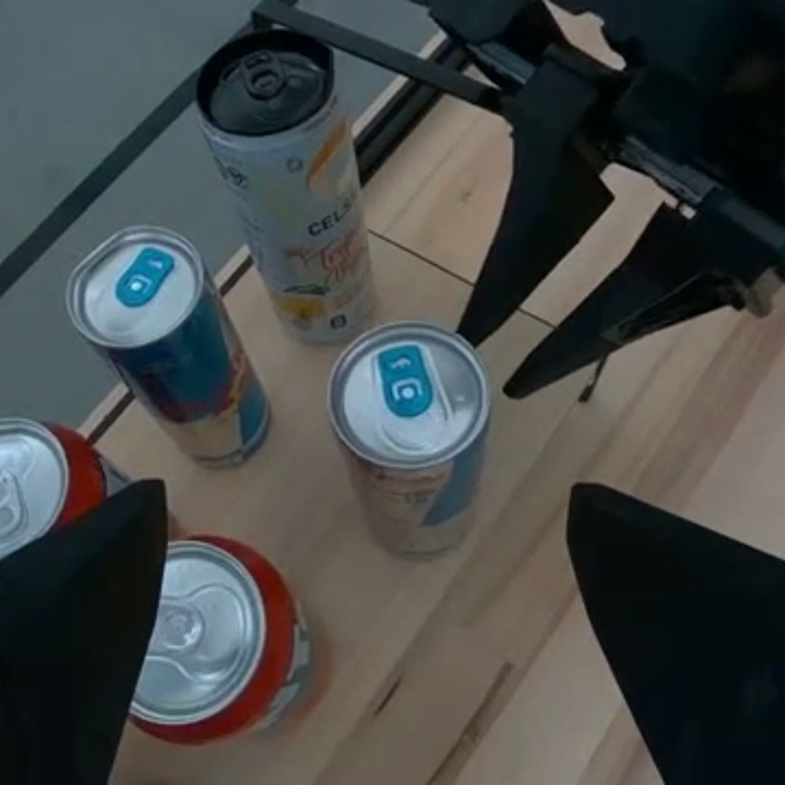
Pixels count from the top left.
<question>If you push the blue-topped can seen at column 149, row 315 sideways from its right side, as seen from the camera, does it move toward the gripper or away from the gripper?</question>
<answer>away from the gripper</answer>
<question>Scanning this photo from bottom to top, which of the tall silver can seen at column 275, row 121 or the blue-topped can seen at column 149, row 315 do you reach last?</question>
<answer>the tall silver can</answer>
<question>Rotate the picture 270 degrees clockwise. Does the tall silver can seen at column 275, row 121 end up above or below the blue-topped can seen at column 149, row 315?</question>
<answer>above</answer>
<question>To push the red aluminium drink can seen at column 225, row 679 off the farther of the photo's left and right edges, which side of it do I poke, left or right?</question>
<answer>left</answer>
